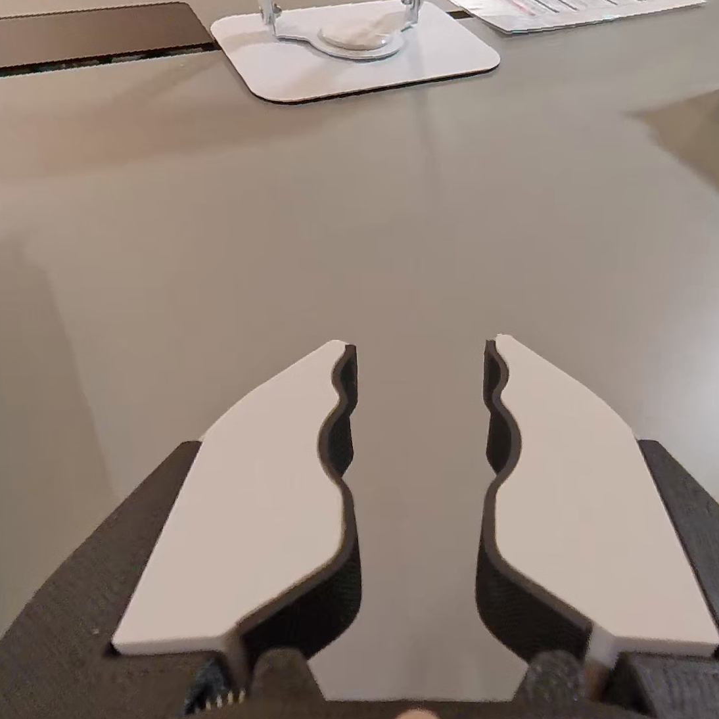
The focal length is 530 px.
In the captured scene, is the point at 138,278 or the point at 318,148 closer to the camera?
the point at 138,278

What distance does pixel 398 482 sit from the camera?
0.723 ft

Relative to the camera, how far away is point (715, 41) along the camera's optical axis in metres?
0.519

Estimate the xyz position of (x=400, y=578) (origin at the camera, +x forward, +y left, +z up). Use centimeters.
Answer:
(19.5, -1.6, -8.3)

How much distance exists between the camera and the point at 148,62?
467 mm

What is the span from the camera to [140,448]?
0.236 m

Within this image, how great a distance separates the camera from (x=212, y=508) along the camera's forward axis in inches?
3.24

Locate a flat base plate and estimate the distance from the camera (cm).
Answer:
[355, 52], 47.0 cm

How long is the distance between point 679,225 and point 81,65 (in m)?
0.475

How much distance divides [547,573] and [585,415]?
0.122 ft

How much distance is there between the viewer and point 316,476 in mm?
87

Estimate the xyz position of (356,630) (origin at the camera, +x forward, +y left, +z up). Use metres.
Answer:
(0.184, 0.000, -0.096)

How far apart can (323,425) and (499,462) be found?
36 mm

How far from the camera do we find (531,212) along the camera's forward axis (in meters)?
0.338

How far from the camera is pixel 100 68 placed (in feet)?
1.514

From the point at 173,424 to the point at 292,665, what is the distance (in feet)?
0.645
